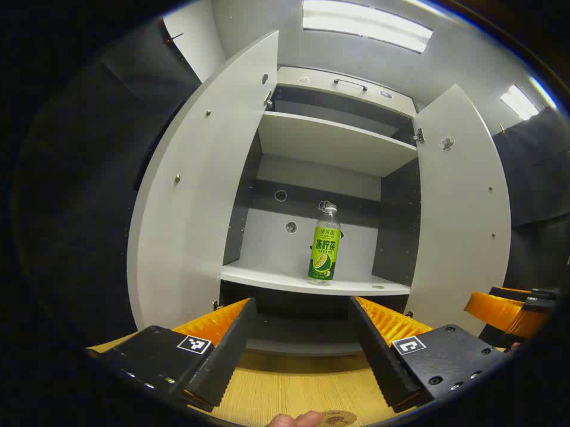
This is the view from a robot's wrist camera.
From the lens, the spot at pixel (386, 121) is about 529 millimetres away.
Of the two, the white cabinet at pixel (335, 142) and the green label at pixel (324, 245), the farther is the white cabinet.
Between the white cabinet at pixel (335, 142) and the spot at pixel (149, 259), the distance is 542 millimetres.
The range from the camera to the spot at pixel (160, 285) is 155 millimetres.
